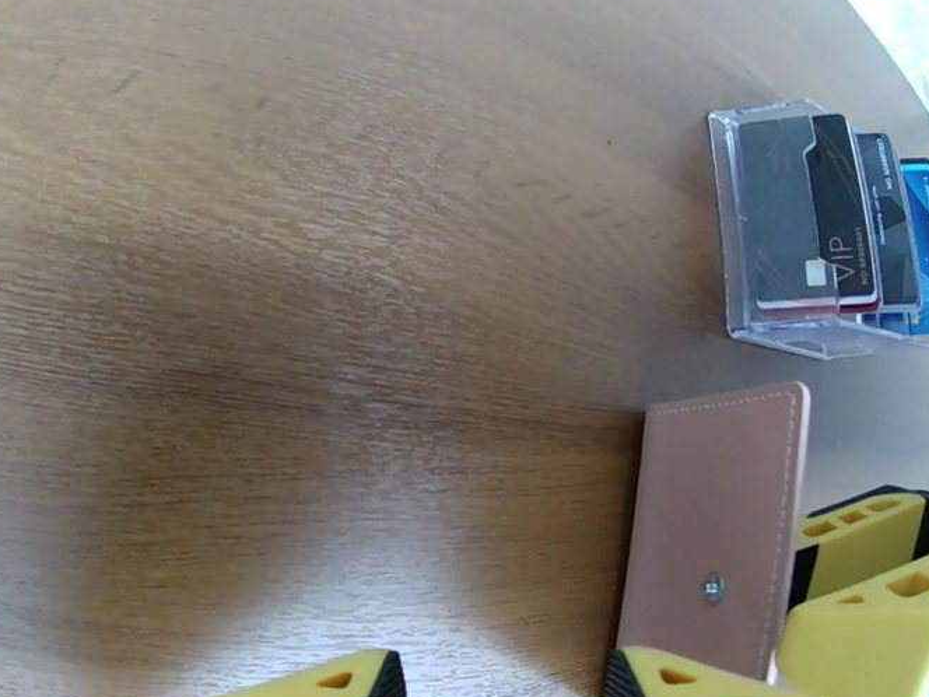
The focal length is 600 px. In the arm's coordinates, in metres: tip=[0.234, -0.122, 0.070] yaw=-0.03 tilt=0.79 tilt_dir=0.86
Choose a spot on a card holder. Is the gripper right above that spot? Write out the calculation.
Card holder: at (715, 533)
Spot straight below the gripper: (387, 583)
Gap right in the image ≈ 0.070 m
Gap up in the image ≈ 0.013 m
Image right, in the arm's axes = (cos(yaw), sin(yaw)) = (cos(-0.03), sin(-0.03)) = (1.000, -0.030)
Image up, in the arm's axes = (-sin(yaw), cos(yaw)) = (0.030, 1.000)
Move = gap right × image right + gap up × image up = 0.070 × (1.000, -0.030) + 0.013 × (0.030, 1.000) = (0.070, 0.011) m
Goal = tip + move = (0.234, -0.122) + (0.070, 0.011) = (0.304, -0.111) m
Distance to move = √(0.070² + 0.011²) = 0.071 m
Lined up (within 0.02 m)? 0.071 ≥ 0.02, so no
